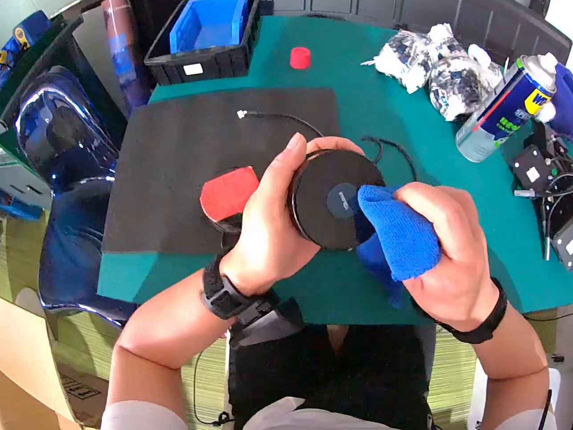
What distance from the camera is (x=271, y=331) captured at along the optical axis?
9.64 inches

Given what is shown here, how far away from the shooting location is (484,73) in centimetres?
31.9

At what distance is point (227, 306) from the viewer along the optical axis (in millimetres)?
219

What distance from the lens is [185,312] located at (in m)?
0.229

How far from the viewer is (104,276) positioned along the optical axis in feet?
1.006

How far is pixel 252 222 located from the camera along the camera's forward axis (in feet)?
0.639

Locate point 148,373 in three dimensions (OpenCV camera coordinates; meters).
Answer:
(-0.153, 0.163, 0.229)

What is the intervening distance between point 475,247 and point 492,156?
0.338m

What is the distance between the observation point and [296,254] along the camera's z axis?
222mm

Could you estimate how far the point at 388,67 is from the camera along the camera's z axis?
1.263 ft

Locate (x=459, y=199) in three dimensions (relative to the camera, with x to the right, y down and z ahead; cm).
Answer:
(11.3, -1.2, 15.3)

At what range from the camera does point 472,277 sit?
147 mm

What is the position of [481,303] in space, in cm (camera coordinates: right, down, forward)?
(16.8, 7.5, 18.3)
